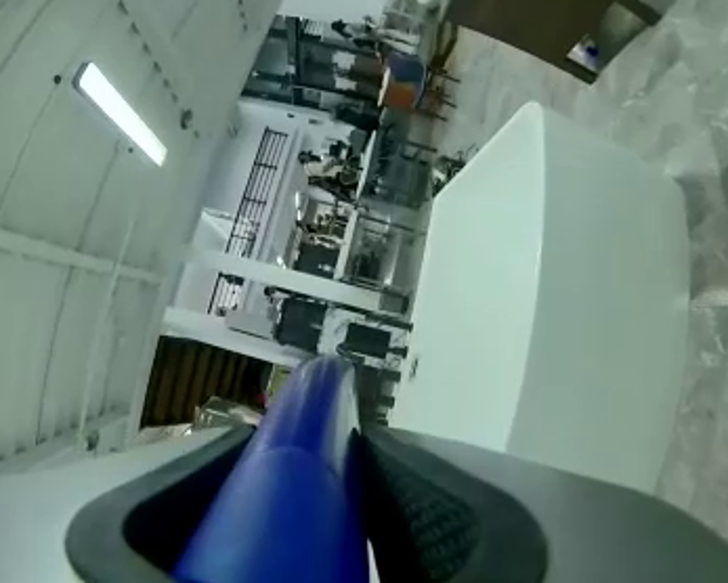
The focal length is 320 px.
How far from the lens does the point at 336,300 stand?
333.3 cm

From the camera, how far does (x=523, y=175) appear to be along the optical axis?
0.705 meters

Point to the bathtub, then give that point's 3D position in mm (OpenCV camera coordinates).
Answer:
[554,288], at (381, -3, 603)

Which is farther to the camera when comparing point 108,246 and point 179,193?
point 179,193

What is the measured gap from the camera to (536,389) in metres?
0.574

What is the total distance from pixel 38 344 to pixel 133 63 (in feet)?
7.646

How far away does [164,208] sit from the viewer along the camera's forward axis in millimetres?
2906

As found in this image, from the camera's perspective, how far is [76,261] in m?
1.684

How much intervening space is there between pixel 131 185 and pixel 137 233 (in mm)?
511

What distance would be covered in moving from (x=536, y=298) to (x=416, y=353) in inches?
24.93

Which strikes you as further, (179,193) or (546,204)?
(179,193)

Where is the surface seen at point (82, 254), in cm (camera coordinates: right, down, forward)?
(-199.4, -24.3, 172.1)

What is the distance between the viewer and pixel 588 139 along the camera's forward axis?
678mm

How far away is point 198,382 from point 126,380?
1.052 metres

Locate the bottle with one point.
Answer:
(277, 552)

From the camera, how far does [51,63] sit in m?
1.037

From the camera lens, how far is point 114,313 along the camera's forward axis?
2495 millimetres

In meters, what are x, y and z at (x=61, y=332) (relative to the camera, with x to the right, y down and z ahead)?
(-2.341, 0.368, 1.814)

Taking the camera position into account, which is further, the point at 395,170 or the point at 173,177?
the point at 395,170
